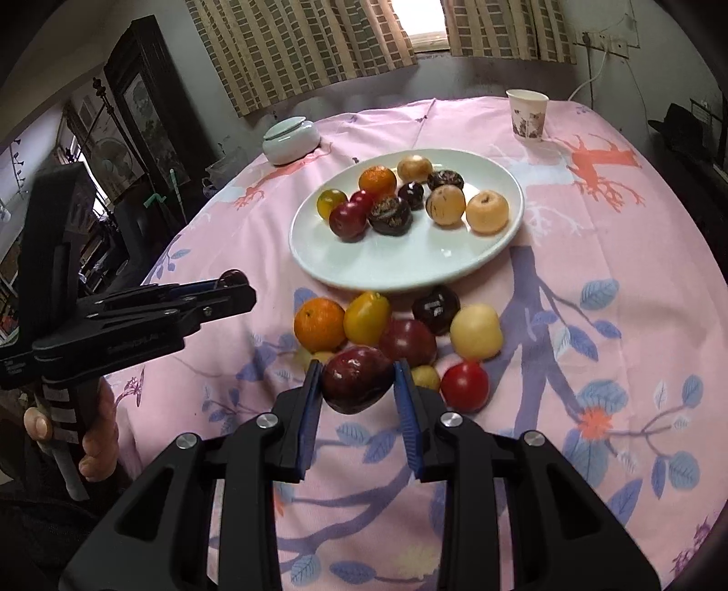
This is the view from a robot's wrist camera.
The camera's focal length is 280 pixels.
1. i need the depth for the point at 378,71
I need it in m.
0.810 m.
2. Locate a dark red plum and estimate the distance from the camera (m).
357,380, 0.108 m
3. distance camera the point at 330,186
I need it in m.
0.357 m.
